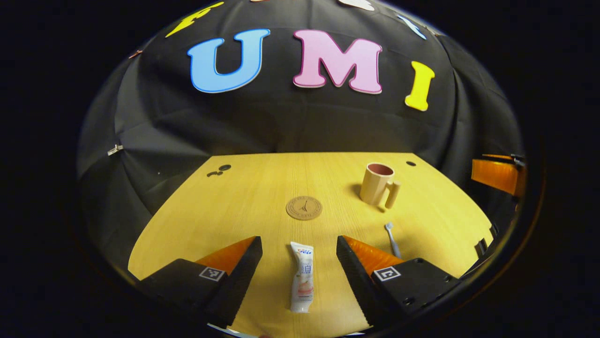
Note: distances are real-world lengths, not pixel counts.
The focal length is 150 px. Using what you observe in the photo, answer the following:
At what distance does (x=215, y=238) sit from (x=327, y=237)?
236 millimetres

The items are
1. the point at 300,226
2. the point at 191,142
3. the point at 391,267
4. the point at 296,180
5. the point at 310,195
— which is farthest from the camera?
the point at 191,142

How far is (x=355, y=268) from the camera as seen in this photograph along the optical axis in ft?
0.275

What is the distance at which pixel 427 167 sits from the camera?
515 millimetres

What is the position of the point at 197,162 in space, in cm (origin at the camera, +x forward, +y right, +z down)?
(59.0, -48.5, -5.2)

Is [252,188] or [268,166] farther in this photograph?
[268,166]

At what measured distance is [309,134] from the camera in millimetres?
604

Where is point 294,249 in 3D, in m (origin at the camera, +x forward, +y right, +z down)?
(0.233, -0.010, 0.153)

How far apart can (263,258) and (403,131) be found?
778 mm

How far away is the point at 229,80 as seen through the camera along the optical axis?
0.399 meters

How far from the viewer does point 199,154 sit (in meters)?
0.586

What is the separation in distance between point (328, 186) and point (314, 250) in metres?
0.234

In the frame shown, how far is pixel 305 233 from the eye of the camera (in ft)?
0.936

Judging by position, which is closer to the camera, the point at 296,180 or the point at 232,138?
the point at 296,180

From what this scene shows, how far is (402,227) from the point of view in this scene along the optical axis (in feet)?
0.851

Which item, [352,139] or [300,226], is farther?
[352,139]

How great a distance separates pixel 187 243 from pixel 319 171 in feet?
1.541

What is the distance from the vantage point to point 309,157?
625 millimetres

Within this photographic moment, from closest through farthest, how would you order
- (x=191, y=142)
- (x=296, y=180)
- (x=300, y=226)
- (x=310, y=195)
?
(x=300, y=226) → (x=310, y=195) → (x=296, y=180) → (x=191, y=142)

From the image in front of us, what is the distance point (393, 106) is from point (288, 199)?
60.7 cm

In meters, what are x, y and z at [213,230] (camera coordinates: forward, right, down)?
(0.272, -0.192, 0.148)

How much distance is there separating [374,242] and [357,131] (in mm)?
508

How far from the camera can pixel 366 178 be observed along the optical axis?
34.7cm
